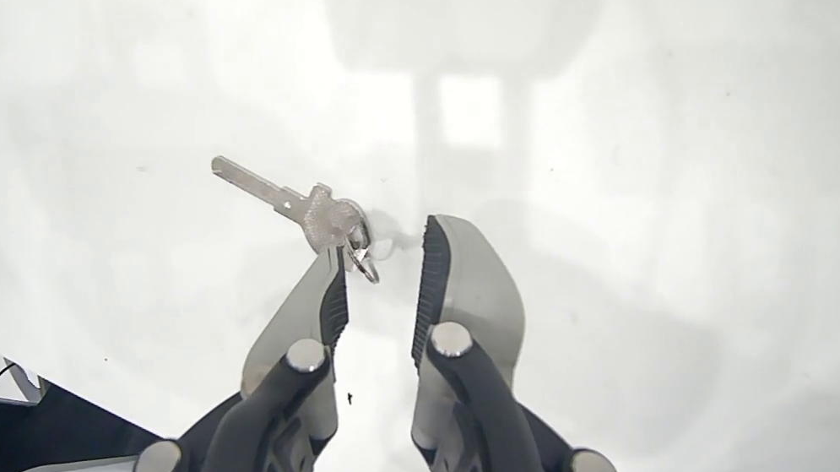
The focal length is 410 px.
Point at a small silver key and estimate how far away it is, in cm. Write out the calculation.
Location: (329, 223)
Opposite edges: (217, 156), (368, 247)
Span in pixels = √((368 − 217)² + (247 − 156)²) = 176 px
Actual span ≈ 6.5 cm
Depth = focal length × actual span ÷ span in pixels = 410 × 6.5 ÷ 176 = 15.1 cm
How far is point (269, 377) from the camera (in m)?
0.083
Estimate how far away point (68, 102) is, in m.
0.151
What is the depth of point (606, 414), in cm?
16.9
